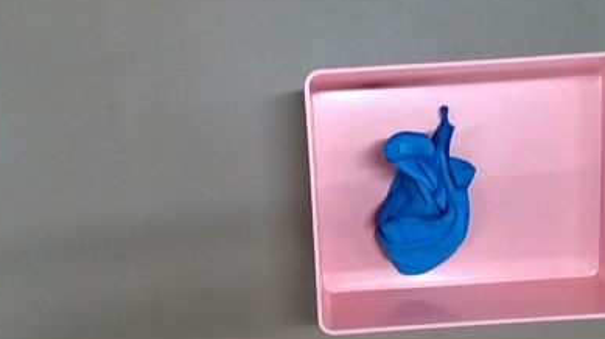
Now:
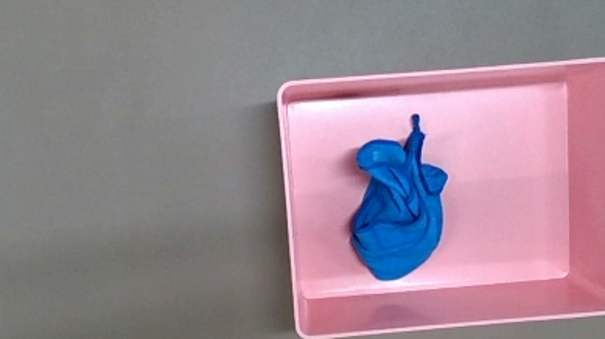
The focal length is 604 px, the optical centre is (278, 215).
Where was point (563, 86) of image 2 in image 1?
[598, 79]
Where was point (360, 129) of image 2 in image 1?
[386, 121]
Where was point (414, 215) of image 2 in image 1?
[441, 209]
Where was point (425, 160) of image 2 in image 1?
[453, 154]
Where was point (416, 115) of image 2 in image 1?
[444, 107]
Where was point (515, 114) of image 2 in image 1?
[547, 107]
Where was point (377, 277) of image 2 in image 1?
[401, 272]
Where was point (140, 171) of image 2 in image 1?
[162, 160]
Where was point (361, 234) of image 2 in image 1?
[386, 227]
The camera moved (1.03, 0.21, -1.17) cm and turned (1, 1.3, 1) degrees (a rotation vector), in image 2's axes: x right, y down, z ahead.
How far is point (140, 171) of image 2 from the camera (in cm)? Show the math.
Match in image 1: (162, 160)
Lens distortion: small
Corrected for the turn = (162, 160) rotated by (-1, -1.3, -1) degrees = (147, 173)
Disparity in x = 147 − 140 = 7 px, too small to triangulate
Estimated depth ≈ 64.5 cm
